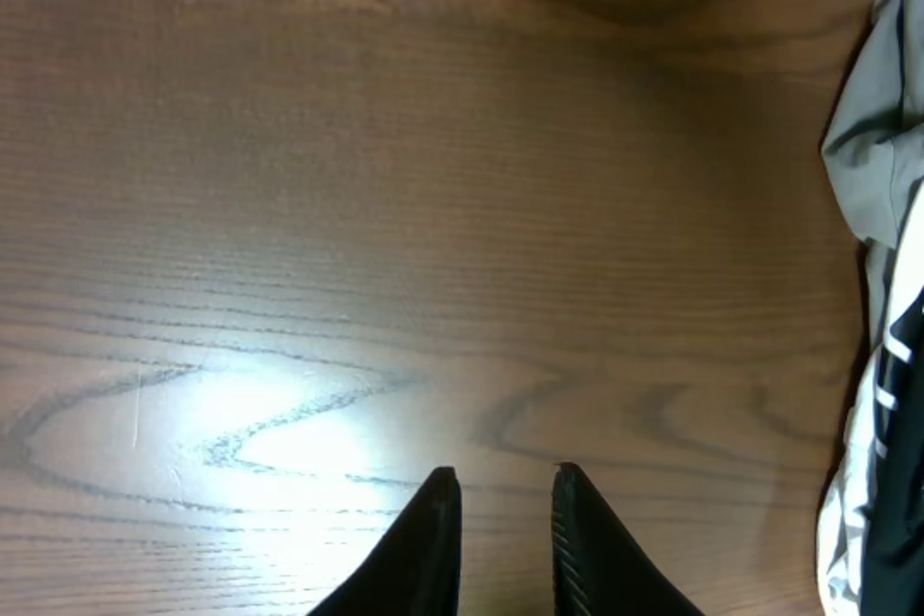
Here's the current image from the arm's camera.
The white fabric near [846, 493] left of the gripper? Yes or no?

no

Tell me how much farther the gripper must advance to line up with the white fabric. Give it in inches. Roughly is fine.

Along the tool axis, the white fabric sits beyond the tool tip by 8in.

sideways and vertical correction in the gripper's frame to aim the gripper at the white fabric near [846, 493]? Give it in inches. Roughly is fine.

The in-plane displacement from the gripper axis to the white fabric near [846, 493] amounts to 9in right and 7in down.

